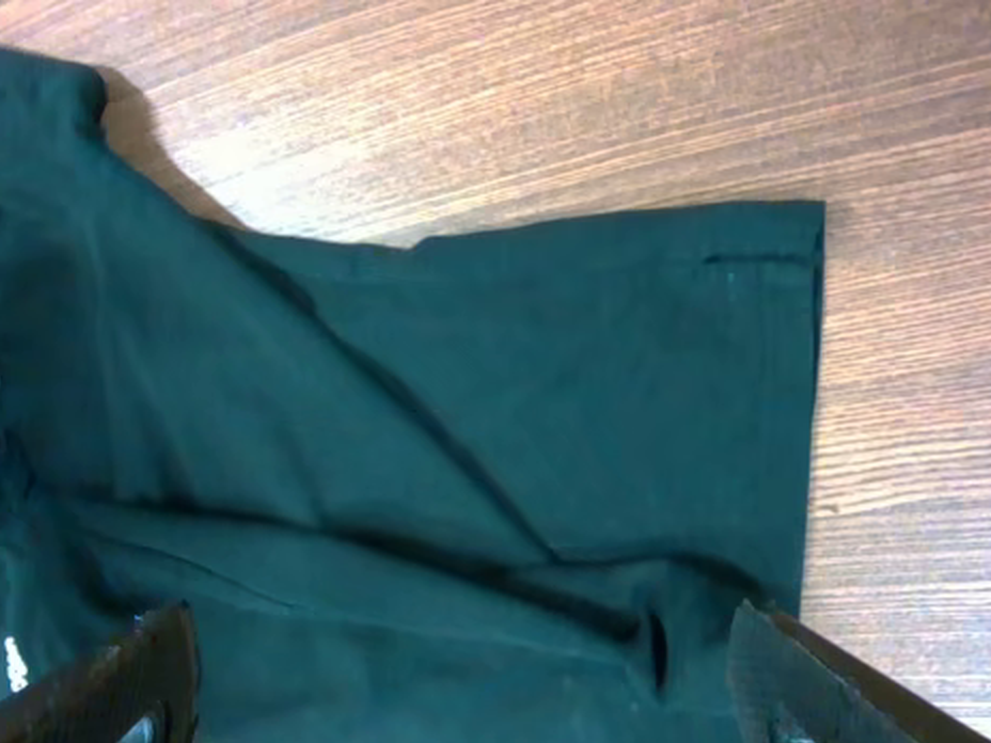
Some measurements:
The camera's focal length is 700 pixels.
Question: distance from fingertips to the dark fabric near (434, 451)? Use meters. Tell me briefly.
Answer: Approximately 0.234 m.

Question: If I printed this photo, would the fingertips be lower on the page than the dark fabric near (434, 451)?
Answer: Yes.

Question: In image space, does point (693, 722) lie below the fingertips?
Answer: Yes.

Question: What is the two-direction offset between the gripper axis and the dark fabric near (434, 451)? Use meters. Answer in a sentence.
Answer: Move 0.022 m to the left and 0.095 m down.

